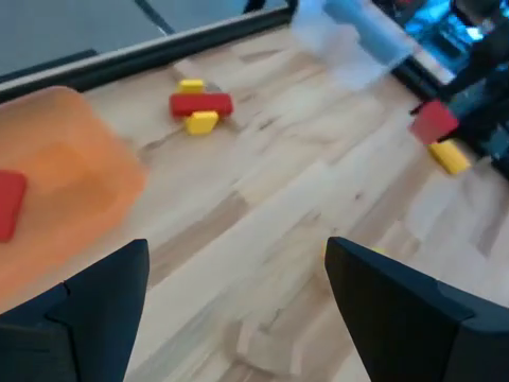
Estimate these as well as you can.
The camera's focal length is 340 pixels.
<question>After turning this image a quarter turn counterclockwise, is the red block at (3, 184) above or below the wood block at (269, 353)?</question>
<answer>below</answer>
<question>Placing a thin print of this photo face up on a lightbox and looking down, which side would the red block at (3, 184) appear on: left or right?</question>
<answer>left</answer>
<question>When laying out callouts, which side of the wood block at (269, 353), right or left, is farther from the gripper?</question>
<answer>right</answer>
